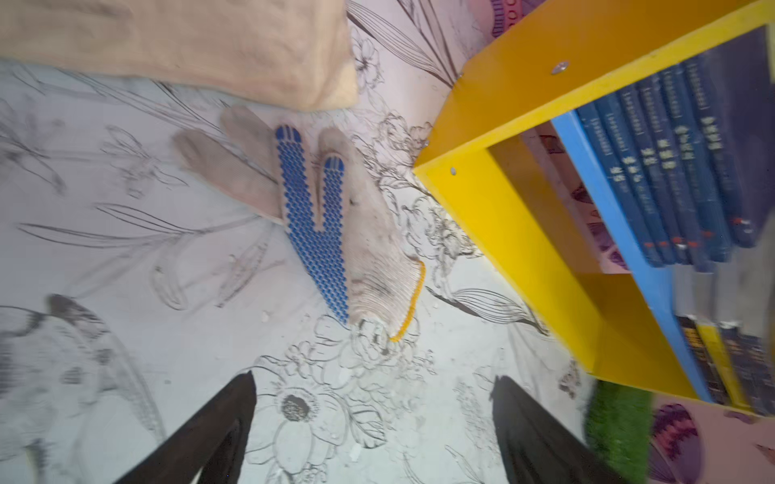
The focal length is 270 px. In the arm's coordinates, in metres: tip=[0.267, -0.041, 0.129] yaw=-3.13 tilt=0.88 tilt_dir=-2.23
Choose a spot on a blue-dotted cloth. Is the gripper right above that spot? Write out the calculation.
Blue-dotted cloth: at (319, 246)
Spot straight below the gripper: (264, 342)
Gap right in the picture ≈ 0.033 m
Gap up in the picture ≈ 0.065 m
Picture right, in the arm's axes = (cos(yaw), sin(yaw)) = (cos(-3.13), sin(-3.13)) = (-1.000, -0.012)
Picture up, in the arm's axes = (-sin(yaw), cos(yaw)) = (0.012, -1.000)
Move = gap right * picture right + gap up * picture up = 0.033 * (-1.000, -0.012) + 0.065 * (0.012, -1.000) = (-0.032, -0.065) m
Target = tip + move = (0.267, -0.041) + (-0.032, -0.065) = (0.235, -0.106) m
Distance to move = sqrt((-0.032)^2 + (-0.065)^2) = 0.072 m
Lined up (within 0.02 m)? 0.072 >= 0.02, so no
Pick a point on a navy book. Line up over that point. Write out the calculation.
Navy book: at (650, 86)
Spot straight below the gripper: (264, 342)
Gap right in the picture ≈ 0.171 m
Gap up in the picture ≈ 0.149 m
Picture right, in the arm's axes = (cos(yaw), sin(yaw)) = (cos(-3.13), sin(-3.13)) = (-1.000, -0.012)
Picture up, in the arm's axes = (-sin(yaw), cos(yaw)) = (0.012, -1.000)
Move = gap right * picture right + gap up * picture up = 0.171 * (-1.000, -0.012) + 0.149 * (0.012, -1.000) = (-0.169, -0.151) m
Target = tip + move = (0.267, -0.041) + (-0.169, -0.151) = (0.098, -0.192) m
Distance to move = sqrt((-0.169)^2 + (-0.151)^2) = 0.227 m
Lined up before moving (within 0.02 m)? 0.227 >= 0.02, so no
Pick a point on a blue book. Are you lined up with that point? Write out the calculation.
Blue book: at (587, 111)
Spot straight below the gripper: (264, 342)
Gap right in the picture ≈ 0.154 m
Gap up in the picture ≈ 0.141 m
Picture right, in the arm's axes = (cos(yaw), sin(yaw)) = (cos(-3.13), sin(-3.13)) = (-1.000, -0.012)
Picture up, in the arm's axes = (-sin(yaw), cos(yaw)) = (0.012, -1.000)
Move = gap right * picture right + gap up * picture up = 0.154 * (-1.000, -0.012) + 0.141 * (0.012, -1.000) = (-0.152, -0.143) m
Target = tip + move = (0.267, -0.041) + (-0.152, -0.143) = (0.115, -0.184) m
Distance to move = sqrt((-0.152)^2 + (-0.143)^2) = 0.209 m
Lined up (within 0.02 m)? 0.209 >= 0.02, so no
